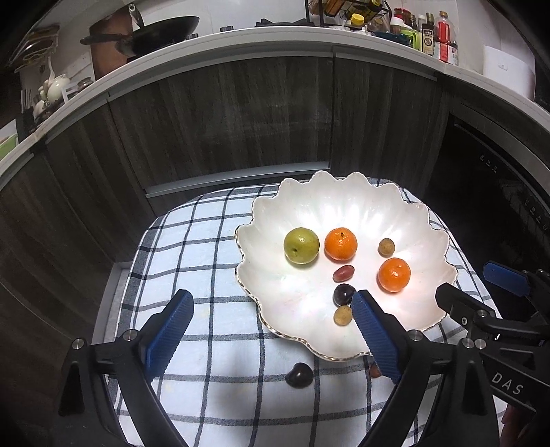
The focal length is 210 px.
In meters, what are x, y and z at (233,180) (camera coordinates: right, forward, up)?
(-0.114, 0.588, 0.154)

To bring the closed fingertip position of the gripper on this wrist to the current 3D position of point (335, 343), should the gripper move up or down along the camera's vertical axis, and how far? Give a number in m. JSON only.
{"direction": "down", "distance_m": 0.083}

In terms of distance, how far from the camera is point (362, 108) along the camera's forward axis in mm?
465

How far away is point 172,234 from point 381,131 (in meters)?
0.612

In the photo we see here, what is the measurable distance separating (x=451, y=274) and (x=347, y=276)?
140mm

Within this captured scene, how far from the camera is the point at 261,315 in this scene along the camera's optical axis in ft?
0.611

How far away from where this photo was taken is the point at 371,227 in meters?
0.319

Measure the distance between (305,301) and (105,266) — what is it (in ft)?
3.151

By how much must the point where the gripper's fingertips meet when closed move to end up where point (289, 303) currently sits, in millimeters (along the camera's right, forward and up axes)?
(21, 115, -49)

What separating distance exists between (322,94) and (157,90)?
41.3cm

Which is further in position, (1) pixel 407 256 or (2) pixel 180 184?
(2) pixel 180 184

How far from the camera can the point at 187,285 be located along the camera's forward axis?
281 millimetres

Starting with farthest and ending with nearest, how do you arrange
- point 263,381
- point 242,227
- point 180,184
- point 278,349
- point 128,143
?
point 180,184, point 128,143, point 242,227, point 278,349, point 263,381

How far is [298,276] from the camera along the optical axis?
0.916ft

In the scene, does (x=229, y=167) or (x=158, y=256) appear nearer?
(x=158, y=256)

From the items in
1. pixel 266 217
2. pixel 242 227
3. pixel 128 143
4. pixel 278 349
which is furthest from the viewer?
pixel 128 143

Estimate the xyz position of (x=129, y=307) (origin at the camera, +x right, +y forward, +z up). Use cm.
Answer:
(-21.5, 25.0, -11.0)

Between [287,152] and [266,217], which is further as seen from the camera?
[287,152]

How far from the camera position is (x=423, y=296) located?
21.2 centimetres

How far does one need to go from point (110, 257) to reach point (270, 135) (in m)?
0.897

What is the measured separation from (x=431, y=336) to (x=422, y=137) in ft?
2.077

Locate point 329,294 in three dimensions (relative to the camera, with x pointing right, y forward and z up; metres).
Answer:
(0.072, 0.256, -0.077)

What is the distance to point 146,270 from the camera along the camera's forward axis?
300 millimetres

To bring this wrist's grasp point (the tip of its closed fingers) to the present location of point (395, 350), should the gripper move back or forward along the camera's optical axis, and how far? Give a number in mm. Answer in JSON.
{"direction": "back", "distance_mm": 70}

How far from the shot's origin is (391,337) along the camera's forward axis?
0.221 ft

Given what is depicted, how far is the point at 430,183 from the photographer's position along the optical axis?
0.605 meters

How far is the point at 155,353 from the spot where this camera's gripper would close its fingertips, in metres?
0.082
